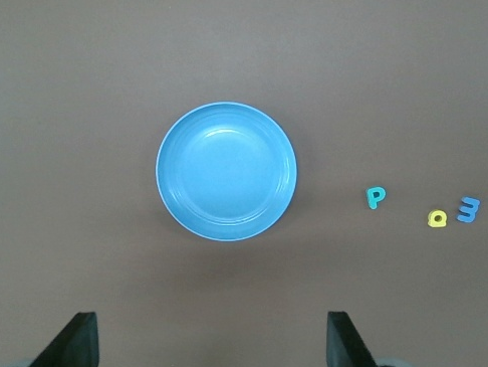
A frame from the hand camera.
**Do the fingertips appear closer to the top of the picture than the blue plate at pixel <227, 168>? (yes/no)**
No.

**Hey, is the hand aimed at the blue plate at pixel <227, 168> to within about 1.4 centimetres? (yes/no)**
no

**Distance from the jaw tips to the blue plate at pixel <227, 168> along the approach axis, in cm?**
Around 40.3 centimetres forward.

